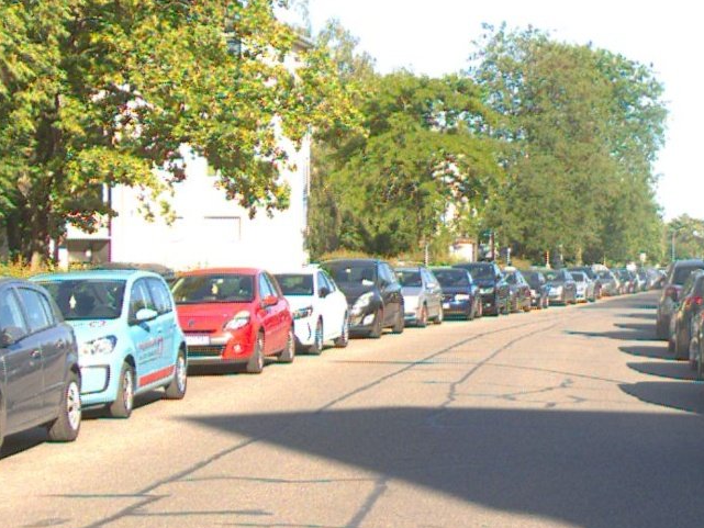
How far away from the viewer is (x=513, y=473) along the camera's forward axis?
1316 centimetres

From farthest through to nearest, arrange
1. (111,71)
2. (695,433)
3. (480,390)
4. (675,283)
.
(111,71) > (675,283) > (480,390) > (695,433)

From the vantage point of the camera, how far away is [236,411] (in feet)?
64.4

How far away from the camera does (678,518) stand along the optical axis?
35.9 ft

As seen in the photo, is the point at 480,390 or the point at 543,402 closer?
the point at 543,402

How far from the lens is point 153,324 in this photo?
19296 mm

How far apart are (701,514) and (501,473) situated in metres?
2.36

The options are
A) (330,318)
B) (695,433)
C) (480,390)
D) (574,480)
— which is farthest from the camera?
(330,318)

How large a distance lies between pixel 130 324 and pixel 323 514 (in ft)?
26.4

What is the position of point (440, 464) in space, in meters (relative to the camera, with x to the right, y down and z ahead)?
(0.69, 1.48, 13.71)

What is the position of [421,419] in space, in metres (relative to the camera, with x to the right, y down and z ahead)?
(0.69, 1.49, 17.77)

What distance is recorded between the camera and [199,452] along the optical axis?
49.5 ft

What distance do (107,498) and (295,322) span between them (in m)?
16.1

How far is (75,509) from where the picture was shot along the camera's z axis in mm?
11613

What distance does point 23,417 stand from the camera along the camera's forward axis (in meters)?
14.5

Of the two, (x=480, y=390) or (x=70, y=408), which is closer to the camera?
(x=70, y=408)

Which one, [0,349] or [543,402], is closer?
[0,349]

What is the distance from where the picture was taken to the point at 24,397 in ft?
47.1

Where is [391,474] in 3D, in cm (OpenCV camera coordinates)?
(29, 148, 1311)

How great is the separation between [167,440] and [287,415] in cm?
257

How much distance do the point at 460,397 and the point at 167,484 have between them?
8150 mm

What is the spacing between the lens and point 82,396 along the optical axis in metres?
16.4

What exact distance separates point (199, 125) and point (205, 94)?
921 millimetres
